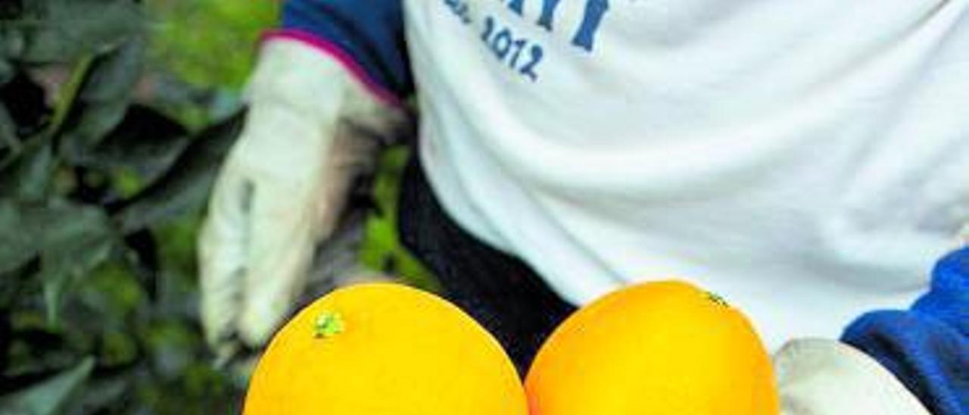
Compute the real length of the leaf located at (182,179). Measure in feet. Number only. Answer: 0.3
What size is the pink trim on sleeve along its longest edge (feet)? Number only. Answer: 0.4
